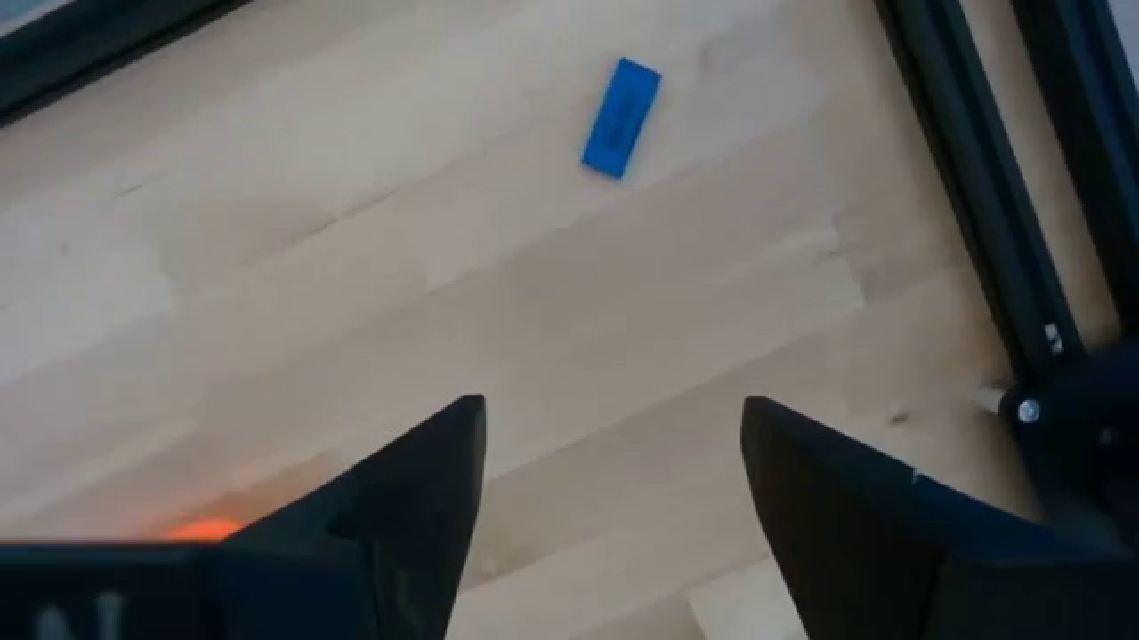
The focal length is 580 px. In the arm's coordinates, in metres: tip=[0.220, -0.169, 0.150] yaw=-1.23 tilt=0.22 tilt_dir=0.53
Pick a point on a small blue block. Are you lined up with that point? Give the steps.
Small blue block: at (634, 82)
Where the gripper would land: (602, 311)
Error right in the picture ≈ 0.013 m
Error up in the picture ≈ 0.102 m
Picture right, in the arm's axes = (cos(yaw), sin(yaw)) = (cos(-1.23), sin(-1.23)) = (0.334, -0.942)
Picture up, in the arm's axes = (-sin(yaw), cos(yaw)) = (0.942, 0.334)
Move = error right × picture right + error up × picture up = 0.013 × (0.334, -0.942) + 0.102 × (0.942, 0.334) = (0.100, 0.022) m
Goal = tip + move = (0.220, -0.169) + (0.100, 0.022) = (0.320, -0.147) m
Distance to move = √(0.100² + 0.022²) = 0.102 m
Lined up (within 0.02 m)? 0.102 ≥ 0.02, so no
